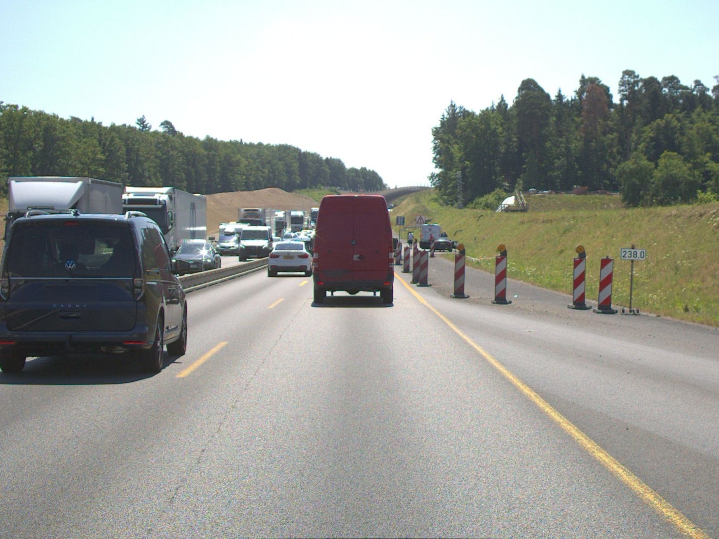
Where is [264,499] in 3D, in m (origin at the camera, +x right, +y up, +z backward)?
(-0.56, -1.34, -9.07)

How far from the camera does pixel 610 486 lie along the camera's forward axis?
9657mm

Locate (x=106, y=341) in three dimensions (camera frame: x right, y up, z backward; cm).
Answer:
(-261, -74, -1592)

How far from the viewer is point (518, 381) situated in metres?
16.7

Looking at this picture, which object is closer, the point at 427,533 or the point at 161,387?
the point at 427,533

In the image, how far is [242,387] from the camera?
626 inches

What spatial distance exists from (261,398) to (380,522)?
6628 millimetres

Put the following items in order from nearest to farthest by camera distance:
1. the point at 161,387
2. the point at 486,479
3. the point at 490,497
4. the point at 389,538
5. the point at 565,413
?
the point at 389,538 → the point at 490,497 → the point at 486,479 → the point at 565,413 → the point at 161,387

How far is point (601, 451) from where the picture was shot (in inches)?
442

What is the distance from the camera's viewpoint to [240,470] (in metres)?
10.2

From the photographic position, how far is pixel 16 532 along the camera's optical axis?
26.1 ft

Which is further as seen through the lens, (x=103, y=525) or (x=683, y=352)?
(x=683, y=352)

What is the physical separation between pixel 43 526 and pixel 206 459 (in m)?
2.60

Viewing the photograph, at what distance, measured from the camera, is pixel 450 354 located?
67.0 feet

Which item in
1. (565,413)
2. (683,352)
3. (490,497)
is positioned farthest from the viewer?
(683,352)

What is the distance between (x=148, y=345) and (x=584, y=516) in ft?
27.0

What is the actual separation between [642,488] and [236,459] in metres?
2.92

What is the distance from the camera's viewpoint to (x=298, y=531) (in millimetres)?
8100

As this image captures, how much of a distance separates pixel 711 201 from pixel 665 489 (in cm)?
5488

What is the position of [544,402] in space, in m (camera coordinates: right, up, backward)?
(1.76, -1.25, -14.56)

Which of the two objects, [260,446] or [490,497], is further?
[260,446]

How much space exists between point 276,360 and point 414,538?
11.5 m

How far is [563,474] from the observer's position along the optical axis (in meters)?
10.1
